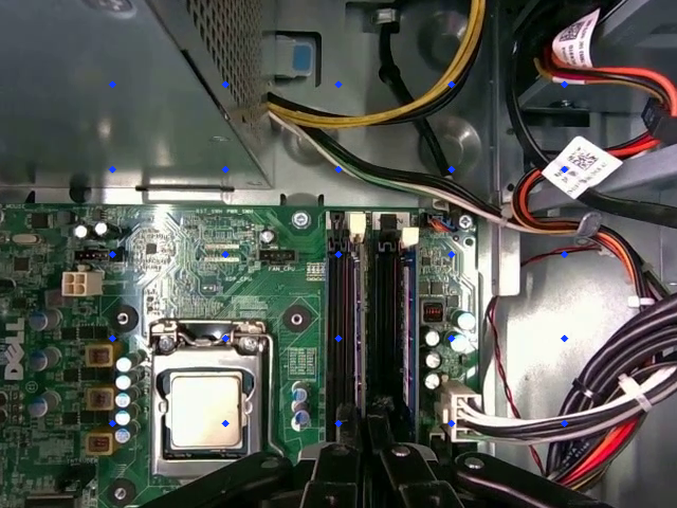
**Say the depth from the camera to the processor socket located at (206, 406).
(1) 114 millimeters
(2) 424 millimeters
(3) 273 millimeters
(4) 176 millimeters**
(4)

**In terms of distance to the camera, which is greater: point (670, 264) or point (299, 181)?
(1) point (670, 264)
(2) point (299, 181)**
(2)

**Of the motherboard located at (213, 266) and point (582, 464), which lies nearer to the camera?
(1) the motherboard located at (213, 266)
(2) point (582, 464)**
(2)

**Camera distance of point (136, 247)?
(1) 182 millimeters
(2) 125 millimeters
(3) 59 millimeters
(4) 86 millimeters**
(1)

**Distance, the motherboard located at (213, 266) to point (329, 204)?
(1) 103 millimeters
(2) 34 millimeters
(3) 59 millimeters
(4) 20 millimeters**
(3)

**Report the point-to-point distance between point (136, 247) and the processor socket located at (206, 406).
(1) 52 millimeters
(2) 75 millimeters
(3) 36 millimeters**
(2)

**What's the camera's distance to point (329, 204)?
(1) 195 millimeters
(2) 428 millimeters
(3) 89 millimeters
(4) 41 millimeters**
(1)

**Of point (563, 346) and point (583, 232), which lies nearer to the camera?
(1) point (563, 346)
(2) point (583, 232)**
(2)

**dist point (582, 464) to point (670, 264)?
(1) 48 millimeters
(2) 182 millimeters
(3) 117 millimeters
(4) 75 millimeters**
(4)

